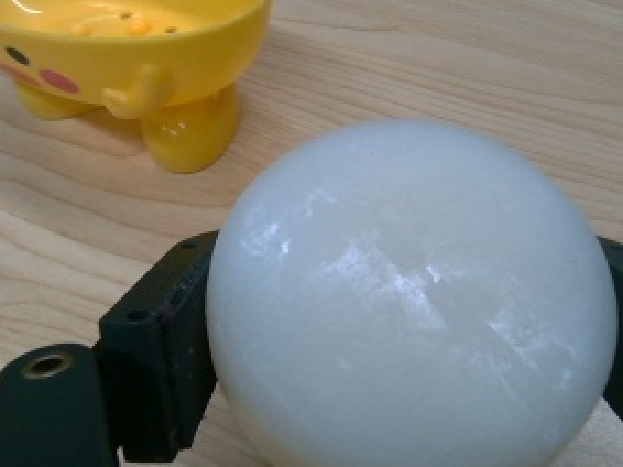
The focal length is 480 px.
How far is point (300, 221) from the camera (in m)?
0.072
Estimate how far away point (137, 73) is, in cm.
12.4
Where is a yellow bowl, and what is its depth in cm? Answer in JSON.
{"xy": [135, 47], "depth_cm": 11.7}
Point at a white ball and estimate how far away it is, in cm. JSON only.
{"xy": [412, 300], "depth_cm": 6.6}
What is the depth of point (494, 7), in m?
0.213
